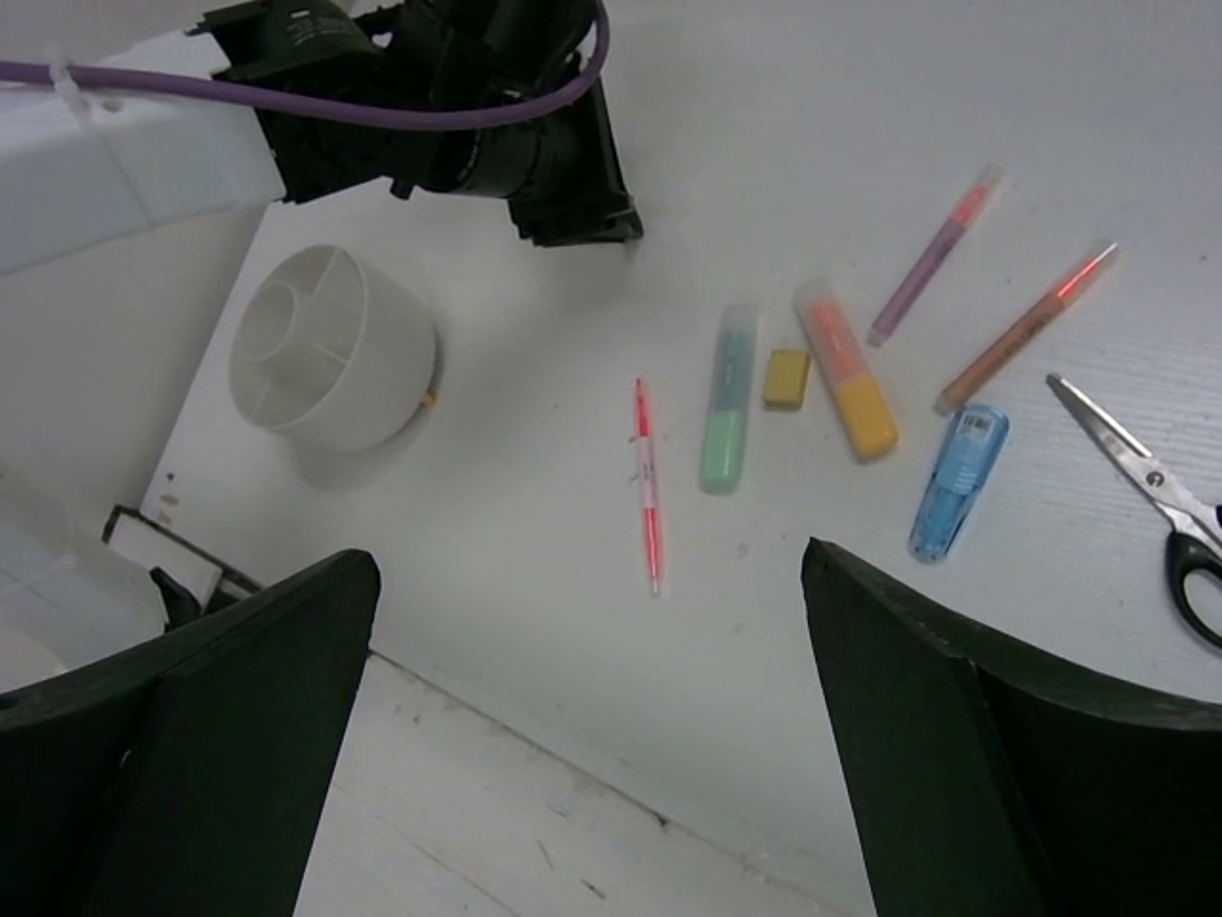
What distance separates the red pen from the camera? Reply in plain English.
The z-distance from the camera to the red pen is 0.491 m.
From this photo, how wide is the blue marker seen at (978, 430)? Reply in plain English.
The real width of the blue marker seen at (978, 430) is roughly 0.025 m.
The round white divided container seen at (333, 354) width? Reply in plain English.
The span of the round white divided container seen at (333, 354) from edge to edge is 0.140 m.
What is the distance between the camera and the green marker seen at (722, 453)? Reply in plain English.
The estimated depth of the green marker seen at (722, 453) from the camera is 0.456 m.
